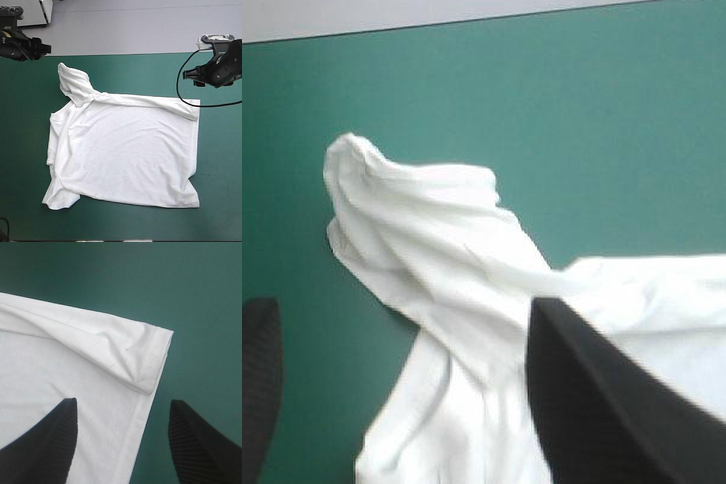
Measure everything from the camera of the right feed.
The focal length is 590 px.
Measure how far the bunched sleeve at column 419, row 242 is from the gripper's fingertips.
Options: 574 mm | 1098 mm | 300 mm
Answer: 300 mm
